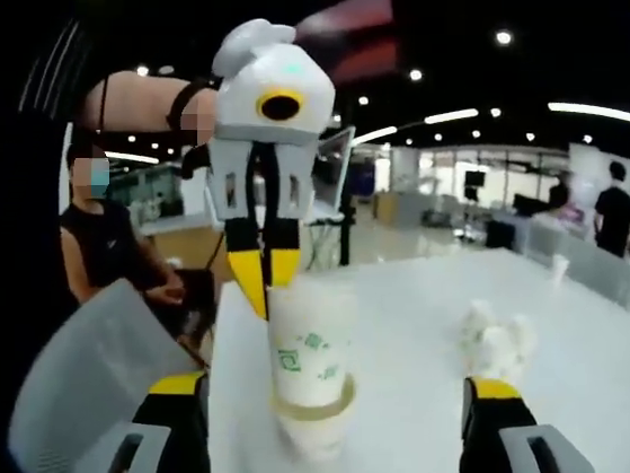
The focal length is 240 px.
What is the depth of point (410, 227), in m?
4.683
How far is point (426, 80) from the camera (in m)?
2.538
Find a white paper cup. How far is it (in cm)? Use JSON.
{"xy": [312, 314], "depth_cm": 13.8}
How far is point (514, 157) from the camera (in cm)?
350.1
